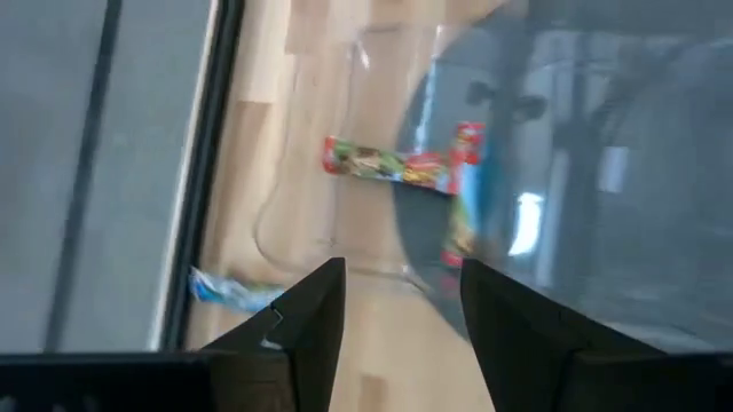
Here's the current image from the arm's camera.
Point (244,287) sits 362 mm from the camera.
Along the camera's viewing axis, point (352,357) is 350 mm out.
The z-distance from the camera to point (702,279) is 307 mm.
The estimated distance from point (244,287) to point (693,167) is 422 mm.
